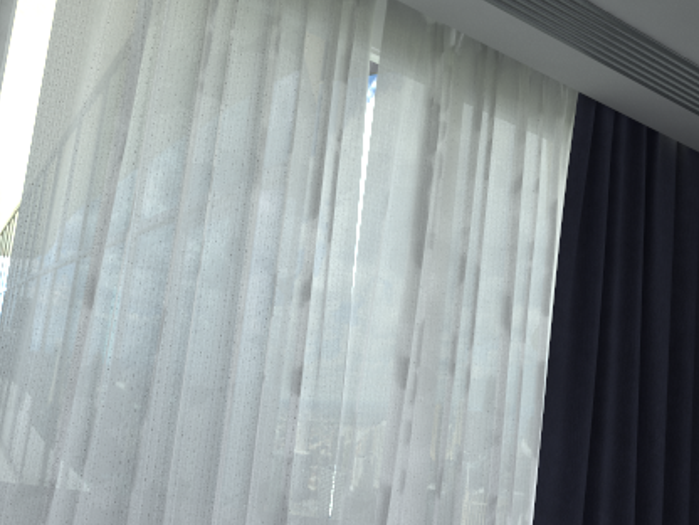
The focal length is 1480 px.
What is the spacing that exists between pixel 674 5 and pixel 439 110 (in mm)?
771

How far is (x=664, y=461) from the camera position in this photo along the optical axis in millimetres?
5346

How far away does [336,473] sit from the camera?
4094 mm

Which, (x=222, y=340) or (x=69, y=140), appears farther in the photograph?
(x=222, y=340)

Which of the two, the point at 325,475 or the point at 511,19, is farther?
the point at 511,19

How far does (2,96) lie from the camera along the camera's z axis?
11.9 feet

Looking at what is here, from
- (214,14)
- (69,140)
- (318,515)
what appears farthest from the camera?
(318,515)

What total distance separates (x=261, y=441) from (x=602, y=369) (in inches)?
60.6

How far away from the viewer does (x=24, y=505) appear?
11.0 ft

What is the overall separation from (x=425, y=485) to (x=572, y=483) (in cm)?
70

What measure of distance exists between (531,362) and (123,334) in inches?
64.1

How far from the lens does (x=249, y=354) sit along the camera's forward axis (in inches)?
154

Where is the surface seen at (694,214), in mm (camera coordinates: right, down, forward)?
(1284, -178, 5486)

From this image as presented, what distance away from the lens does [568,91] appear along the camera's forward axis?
499 centimetres

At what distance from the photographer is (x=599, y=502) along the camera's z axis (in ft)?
16.3

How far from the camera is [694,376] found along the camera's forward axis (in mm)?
5522

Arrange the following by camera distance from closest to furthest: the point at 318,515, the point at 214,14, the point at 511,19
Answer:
1. the point at 214,14
2. the point at 318,515
3. the point at 511,19

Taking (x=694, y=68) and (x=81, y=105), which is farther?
(x=694, y=68)

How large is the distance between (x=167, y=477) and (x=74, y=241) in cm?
62

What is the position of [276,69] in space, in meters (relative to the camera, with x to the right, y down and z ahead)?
(-0.20, -0.53, 4.04)

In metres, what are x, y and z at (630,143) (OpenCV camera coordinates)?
(1.00, -0.42, 5.25)

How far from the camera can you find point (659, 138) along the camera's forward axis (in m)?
5.34

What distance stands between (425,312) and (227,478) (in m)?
0.91
